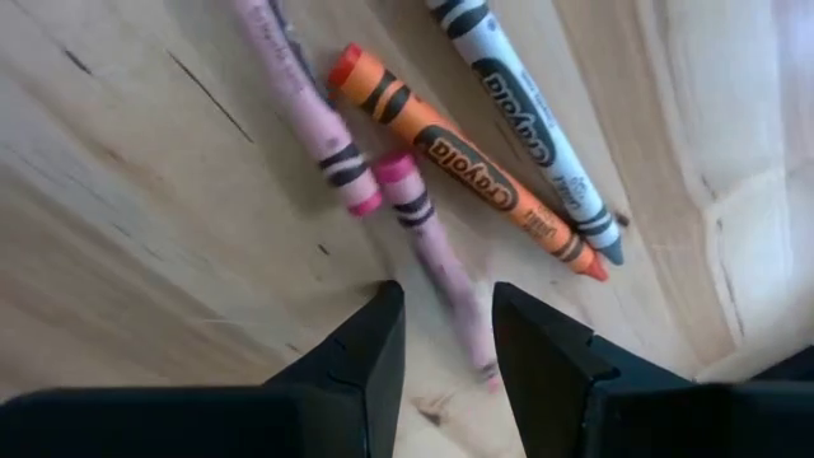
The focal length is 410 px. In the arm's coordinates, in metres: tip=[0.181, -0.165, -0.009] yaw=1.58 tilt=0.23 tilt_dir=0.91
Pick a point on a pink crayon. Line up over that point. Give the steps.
Pink crayon: pixel (433, 248)
Where the gripper would land: (449, 288)
Gap right in the picture ~ -0.006 m
Gap up in the picture ~ 0.014 m
Picture right, in the arm's axes = (cos(yaw), sin(yaw)) = (cos(1.58), sin(1.58)) = (-0.009, 1.000)
Picture up, in the arm's axes = (-sin(yaw), cos(yaw)) = (-1.000, -0.009)
Move = gap right * picture right + gap up * picture up = -0.006 * (-0.009, 1.000) + 0.014 * (-1.000, -0.009) = (-0.014, -0.006) m
Goal = tip + move = (0.181, -0.165) + (-0.014, -0.006) = (0.167, -0.171) m
Length of the move = sqrt((-0.014)**2 + (-0.006)**2) = 0.015 m
Lined up to begin with (within 0.02 m)? 0.015 < 0.02, so yes
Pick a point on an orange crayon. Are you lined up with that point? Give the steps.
Orange crayon: pixel (467, 163)
Where the gripper would land: (449, 288)
Gap right in the picture ~ 0.000 m
Gap up in the picture ~ 0.038 m
Picture right, in the arm's axes = (cos(yaw), sin(yaw)) = (cos(1.58), sin(1.58)) = (-0.009, 1.000)
Picture up, in the arm's axes = (-sin(yaw), cos(yaw)) = (-1.000, -0.009)
Move = gap right * picture right + gap up * picture up = 0.000 * (-0.009, 1.000) + 0.038 * (-1.000, -0.009) = (-0.038, 0.000) m
Goal = tip + move = (0.181, -0.165) + (-0.038, 0.000) = (0.143, -0.165) m
Length of the move = sqrt((-0.038)**2 + 0.000**2) = 0.038 m
Lined up (within 0.02 m)? 0.038 >= 0.02, so no
